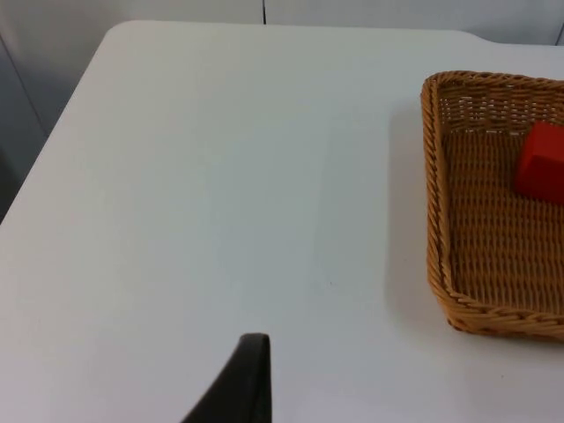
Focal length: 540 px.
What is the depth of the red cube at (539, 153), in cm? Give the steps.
Physical size ~ 7.1 cm
Endpoints: (539, 122), (539, 198)
Size in the image = 198 - 122 = 76 px
Distance = focal length * physical size / size in the image = 540 * 7.1 / 76 = 50.4 cm
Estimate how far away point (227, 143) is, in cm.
57.8
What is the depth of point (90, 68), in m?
0.660
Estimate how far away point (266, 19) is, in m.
0.729
